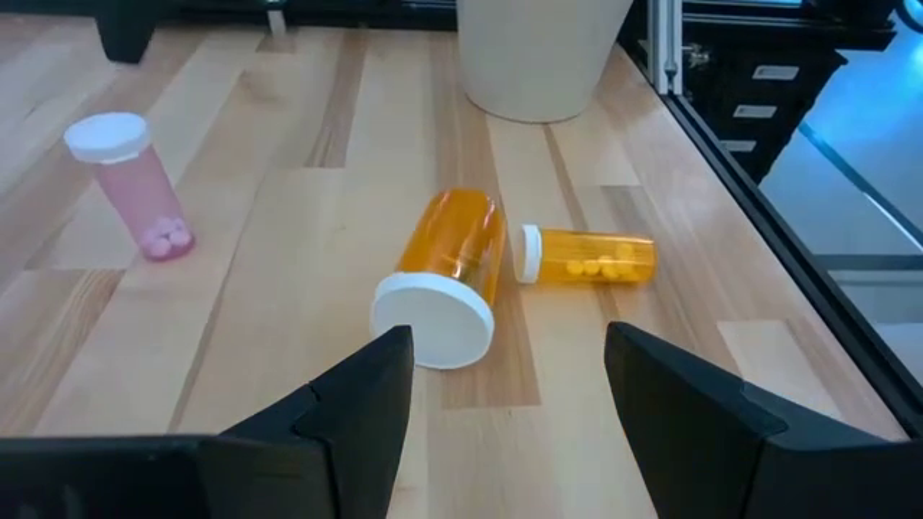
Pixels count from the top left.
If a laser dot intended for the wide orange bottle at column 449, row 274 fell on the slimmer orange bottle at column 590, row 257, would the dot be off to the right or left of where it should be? Right
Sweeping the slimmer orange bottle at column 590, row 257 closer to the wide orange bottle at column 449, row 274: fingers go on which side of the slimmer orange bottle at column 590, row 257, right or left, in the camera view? Right
